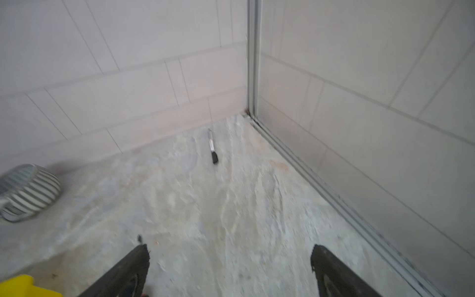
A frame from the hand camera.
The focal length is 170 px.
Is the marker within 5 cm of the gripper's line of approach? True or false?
false
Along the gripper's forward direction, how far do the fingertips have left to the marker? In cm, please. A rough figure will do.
about 39 cm
